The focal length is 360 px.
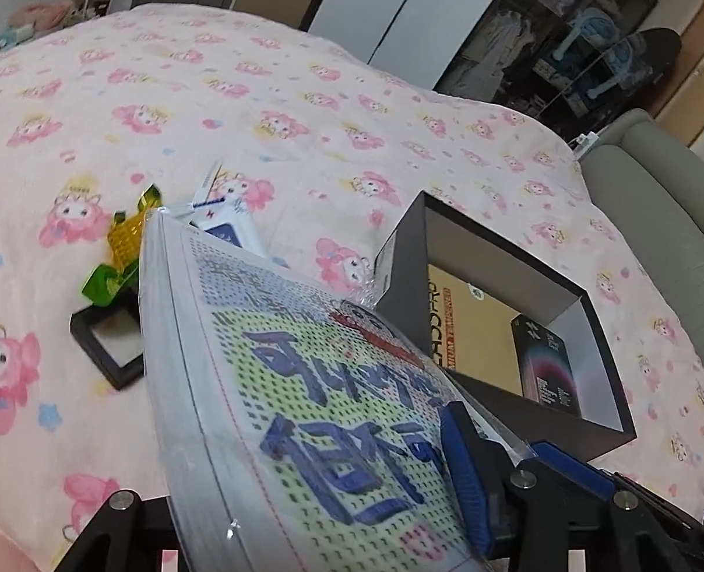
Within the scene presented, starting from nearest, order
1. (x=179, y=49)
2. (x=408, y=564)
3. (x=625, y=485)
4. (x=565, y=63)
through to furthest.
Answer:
1. (x=408, y=564)
2. (x=625, y=485)
3. (x=179, y=49)
4. (x=565, y=63)

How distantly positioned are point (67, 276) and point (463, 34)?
80.08 inches

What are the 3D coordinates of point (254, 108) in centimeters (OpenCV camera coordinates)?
(-17.0, -31.0, 55.3)

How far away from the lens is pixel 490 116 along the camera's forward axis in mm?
1028

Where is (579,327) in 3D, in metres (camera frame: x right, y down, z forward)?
(0.323, 0.053, 0.433)

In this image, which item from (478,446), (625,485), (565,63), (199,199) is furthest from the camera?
(565,63)

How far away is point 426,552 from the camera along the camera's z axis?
70 mm

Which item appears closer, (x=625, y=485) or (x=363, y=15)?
(x=625, y=485)

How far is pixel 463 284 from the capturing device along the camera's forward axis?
445mm

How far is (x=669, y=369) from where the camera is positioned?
19.51 inches

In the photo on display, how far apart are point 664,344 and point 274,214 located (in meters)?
0.800

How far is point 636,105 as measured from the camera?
3.774ft

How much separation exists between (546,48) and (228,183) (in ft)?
6.754

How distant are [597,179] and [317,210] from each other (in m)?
1.233

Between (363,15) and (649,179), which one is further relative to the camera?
(363,15)

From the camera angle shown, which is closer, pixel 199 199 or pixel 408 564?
pixel 408 564

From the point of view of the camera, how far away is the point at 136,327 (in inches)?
10.12

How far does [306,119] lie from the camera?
1.964 ft

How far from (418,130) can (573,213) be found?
443 millimetres

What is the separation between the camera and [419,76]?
5.689 ft

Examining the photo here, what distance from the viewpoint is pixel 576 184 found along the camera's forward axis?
102.4 centimetres

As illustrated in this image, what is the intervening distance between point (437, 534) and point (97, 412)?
237mm

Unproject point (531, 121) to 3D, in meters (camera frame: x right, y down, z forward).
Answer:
(0.616, -0.593, 1.050)
